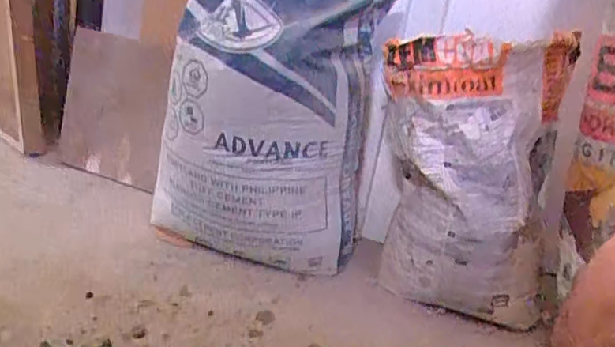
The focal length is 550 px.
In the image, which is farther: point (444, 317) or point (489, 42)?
point (444, 317)

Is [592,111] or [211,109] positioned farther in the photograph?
[211,109]

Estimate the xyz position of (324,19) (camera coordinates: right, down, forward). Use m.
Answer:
(0.024, -0.216, 0.771)

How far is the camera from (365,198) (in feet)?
3.23

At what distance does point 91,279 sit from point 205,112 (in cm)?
32.1

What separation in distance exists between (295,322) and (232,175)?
24.1 cm

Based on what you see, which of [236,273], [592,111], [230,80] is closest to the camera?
[592,111]

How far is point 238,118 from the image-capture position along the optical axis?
797 millimetres

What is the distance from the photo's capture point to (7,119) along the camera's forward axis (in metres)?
1.22

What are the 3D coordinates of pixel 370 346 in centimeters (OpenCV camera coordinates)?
(8.8, 24.1, 76.2)

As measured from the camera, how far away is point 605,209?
682 mm

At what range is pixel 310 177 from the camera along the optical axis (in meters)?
0.85

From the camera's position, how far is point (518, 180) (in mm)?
757

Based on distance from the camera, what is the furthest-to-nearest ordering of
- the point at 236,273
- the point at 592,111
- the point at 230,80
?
the point at 236,273, the point at 230,80, the point at 592,111

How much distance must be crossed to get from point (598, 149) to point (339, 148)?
362 millimetres

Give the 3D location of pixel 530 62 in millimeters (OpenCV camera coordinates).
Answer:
(302, -151, 748)

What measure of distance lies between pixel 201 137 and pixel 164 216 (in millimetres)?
194

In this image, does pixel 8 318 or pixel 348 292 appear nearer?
pixel 8 318

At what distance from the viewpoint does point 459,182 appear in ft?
2.56

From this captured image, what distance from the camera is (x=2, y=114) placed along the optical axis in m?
1.23

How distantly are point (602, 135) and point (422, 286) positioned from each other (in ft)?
1.10

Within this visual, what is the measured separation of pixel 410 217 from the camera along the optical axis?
853 millimetres

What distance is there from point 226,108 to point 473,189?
0.37 m
